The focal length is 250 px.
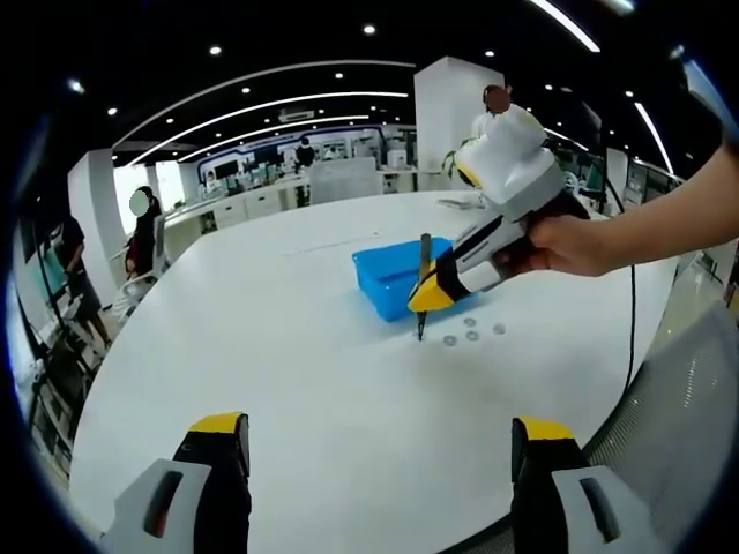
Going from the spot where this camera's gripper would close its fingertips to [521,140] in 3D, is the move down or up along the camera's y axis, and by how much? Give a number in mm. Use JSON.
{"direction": "up", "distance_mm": 160}

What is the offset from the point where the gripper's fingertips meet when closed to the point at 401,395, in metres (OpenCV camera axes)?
(0.015, 0.033, 0.103)

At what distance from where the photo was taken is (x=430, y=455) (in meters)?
0.165

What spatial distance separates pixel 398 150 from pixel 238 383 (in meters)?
3.445

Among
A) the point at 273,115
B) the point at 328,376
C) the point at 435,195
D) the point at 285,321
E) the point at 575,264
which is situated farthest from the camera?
the point at 273,115

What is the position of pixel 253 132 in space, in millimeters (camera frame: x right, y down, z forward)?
(-2730, -3561, 3746)

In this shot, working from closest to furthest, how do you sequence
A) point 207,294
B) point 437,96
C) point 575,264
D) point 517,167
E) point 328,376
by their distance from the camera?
point 517,167
point 575,264
point 328,376
point 207,294
point 437,96

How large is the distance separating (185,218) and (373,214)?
2741 mm

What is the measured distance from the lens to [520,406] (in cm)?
18.9

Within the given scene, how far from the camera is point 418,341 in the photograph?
279 mm

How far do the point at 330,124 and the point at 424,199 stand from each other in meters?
4.658

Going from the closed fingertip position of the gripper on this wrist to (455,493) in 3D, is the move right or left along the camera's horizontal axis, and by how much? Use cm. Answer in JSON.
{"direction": "right", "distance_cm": 5.2}

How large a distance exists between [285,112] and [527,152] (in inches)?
219.35

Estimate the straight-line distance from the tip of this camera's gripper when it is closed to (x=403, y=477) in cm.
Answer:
8.7

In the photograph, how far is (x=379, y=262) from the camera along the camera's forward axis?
0.382 meters

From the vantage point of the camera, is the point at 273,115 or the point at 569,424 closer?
the point at 569,424

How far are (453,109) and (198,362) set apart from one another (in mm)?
3137

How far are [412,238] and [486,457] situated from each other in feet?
1.616

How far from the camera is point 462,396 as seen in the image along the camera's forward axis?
210mm

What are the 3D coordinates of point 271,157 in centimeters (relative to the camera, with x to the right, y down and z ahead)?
(-227.7, -294.2, 406.0)

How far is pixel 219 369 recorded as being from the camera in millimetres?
247

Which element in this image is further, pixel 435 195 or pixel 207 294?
pixel 435 195

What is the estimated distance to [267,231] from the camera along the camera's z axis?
735mm

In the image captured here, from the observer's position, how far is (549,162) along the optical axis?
116mm

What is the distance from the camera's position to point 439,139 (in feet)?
8.213

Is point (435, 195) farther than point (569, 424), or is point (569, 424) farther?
point (435, 195)

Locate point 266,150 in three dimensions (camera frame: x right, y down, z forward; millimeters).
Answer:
(-2398, -3088, 3954)
